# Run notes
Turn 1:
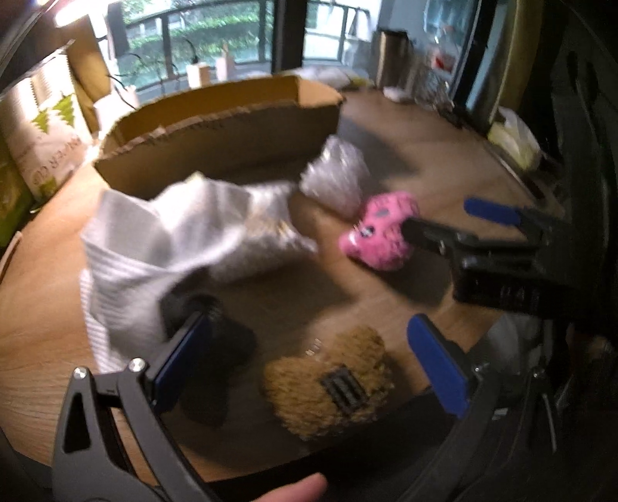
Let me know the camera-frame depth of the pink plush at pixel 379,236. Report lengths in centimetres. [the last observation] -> 15.9
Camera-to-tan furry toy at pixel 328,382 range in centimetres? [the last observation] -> 10.4
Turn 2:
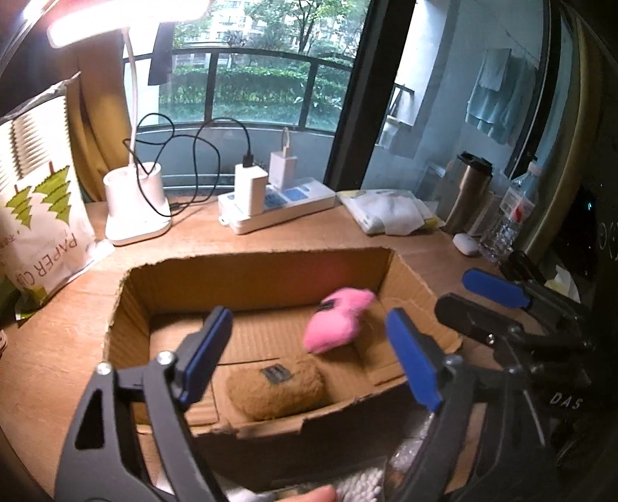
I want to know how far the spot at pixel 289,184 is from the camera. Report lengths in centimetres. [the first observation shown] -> 19.8
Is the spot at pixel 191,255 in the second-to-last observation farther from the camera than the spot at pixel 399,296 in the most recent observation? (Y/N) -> N
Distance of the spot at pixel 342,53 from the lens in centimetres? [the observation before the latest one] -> 167.1
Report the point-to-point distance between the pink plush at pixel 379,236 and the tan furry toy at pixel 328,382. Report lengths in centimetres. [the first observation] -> 10.1
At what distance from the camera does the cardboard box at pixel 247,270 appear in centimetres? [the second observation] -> 19.9
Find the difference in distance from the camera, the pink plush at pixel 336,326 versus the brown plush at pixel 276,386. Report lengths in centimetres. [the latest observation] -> 4.9
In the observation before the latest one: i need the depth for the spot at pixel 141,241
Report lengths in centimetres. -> 11.8
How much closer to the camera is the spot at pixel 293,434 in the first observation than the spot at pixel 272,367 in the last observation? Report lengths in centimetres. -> 5.0
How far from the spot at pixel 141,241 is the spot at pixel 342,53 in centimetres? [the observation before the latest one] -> 246.6
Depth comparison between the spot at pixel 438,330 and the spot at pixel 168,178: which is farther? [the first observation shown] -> spot at pixel 168,178
